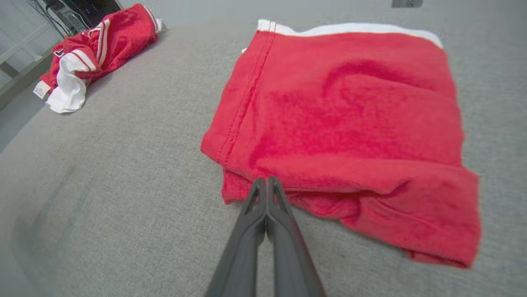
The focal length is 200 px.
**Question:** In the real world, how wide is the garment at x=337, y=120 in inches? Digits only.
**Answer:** 5.6

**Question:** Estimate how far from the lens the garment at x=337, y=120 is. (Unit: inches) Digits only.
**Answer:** 4.5

